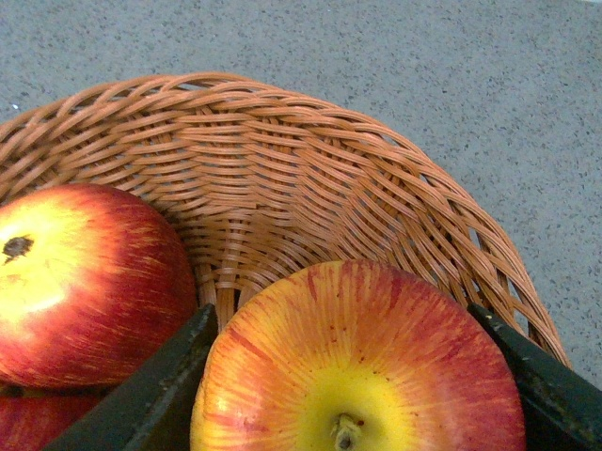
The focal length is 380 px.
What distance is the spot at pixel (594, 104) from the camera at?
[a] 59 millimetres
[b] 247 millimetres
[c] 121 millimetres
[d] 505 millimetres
b
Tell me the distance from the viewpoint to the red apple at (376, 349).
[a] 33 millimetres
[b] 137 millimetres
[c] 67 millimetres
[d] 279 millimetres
c
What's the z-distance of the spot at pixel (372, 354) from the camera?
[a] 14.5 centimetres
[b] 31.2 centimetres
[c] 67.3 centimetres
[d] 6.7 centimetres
d
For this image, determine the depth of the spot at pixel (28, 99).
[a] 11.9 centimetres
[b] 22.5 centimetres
b
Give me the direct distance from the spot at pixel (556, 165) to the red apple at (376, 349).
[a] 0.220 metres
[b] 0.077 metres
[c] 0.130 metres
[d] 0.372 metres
a
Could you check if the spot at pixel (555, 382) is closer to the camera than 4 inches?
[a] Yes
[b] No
a
